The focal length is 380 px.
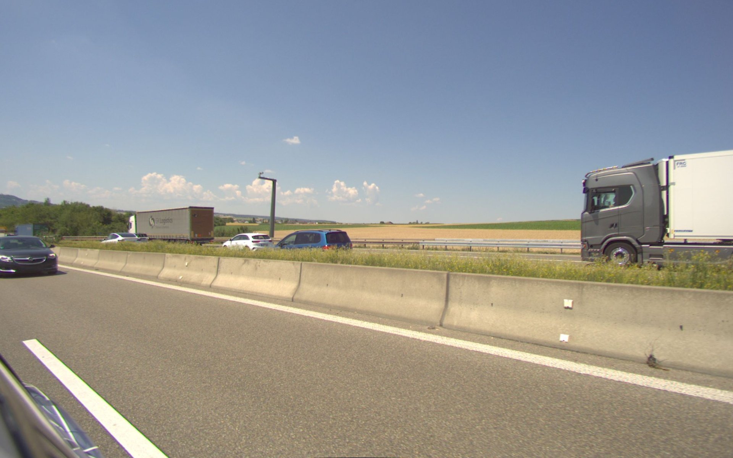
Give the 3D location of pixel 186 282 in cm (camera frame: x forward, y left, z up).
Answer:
(1111, 508, -156)

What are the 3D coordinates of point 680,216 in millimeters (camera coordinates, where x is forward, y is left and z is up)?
(13497, -11341, 365)

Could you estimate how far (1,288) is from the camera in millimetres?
10906

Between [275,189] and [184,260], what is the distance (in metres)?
34.6

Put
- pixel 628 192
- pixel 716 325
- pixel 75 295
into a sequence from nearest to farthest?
pixel 716 325 → pixel 75 295 → pixel 628 192

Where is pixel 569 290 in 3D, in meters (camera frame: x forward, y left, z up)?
(4.75, -2.61, -0.76)

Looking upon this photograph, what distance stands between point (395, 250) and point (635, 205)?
35.8 feet

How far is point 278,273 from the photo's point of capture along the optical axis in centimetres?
865

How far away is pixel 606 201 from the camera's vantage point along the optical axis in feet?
47.8

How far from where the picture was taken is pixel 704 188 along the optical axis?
1286 cm

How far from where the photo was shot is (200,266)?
1103 cm

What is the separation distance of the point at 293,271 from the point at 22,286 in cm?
928

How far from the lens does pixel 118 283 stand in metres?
11.8

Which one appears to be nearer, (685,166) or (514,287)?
(514,287)

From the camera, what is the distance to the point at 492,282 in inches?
211

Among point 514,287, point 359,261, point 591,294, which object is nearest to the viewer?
point 591,294

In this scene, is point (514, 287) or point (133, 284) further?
point (133, 284)

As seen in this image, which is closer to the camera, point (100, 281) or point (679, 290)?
point (679, 290)

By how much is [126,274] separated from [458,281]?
13.4m

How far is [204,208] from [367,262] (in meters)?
33.6

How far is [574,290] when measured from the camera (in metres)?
4.73

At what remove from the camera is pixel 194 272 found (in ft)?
36.6

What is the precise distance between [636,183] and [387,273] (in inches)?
495
